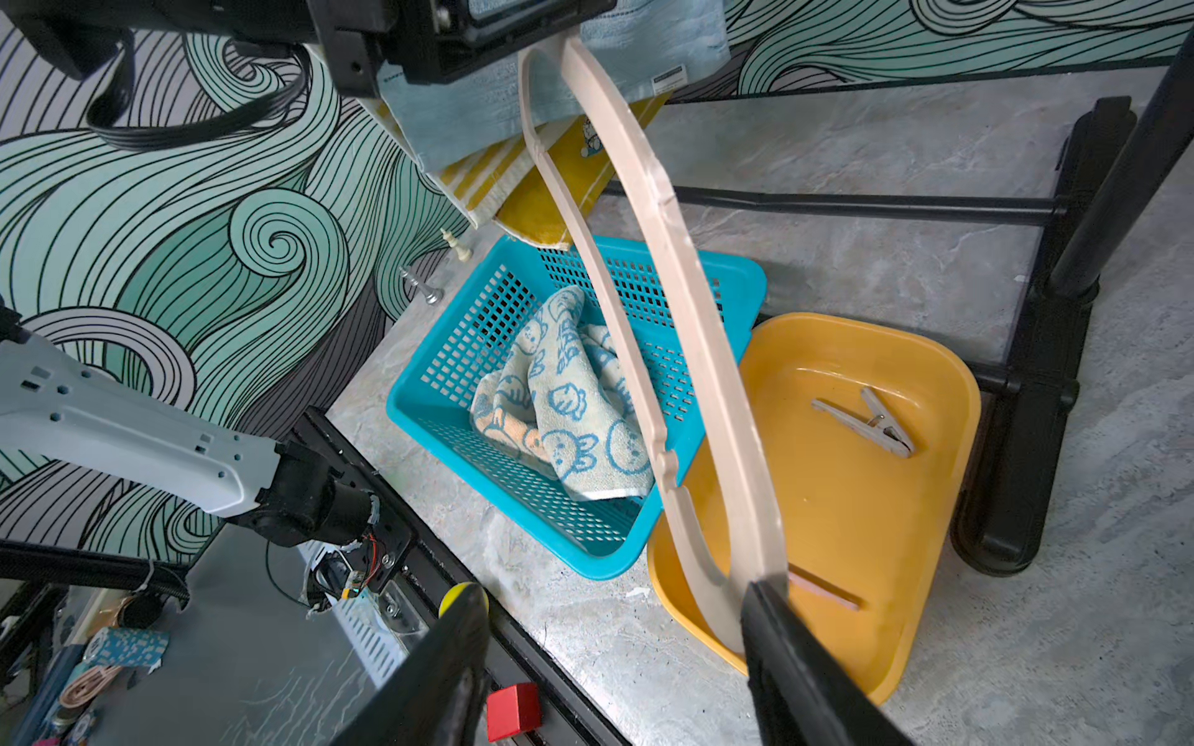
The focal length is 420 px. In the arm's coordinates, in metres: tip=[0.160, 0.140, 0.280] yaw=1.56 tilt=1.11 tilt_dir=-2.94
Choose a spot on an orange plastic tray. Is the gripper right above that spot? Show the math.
Orange plastic tray: at (840, 516)
Spot straight below the gripper: (758, 658)
Error right in the picture ≈ 0.078 m
Error up in the picture ≈ 0.087 m
Picture right, in the arm's axes = (cos(yaw), sin(yaw)) = (cos(1.56), sin(1.56)) = (0.011, 1.000)
Picture up, in the arm's axes = (-sin(yaw), cos(yaw)) = (-1.000, 0.011)
Move = error right × picture right + error up × picture up = 0.078 × (0.011, 1.000) + 0.087 × (-1.000, 0.011) = (-0.086, 0.079) m
Goal = tip + move = (0.160, 0.140) + (-0.086, 0.079) = (0.074, 0.219) m
Length of the move = √((-0.086)² + 0.079²) = 0.117 m
Lined up (within 0.02 m)? 0.117 ≥ 0.02, so no
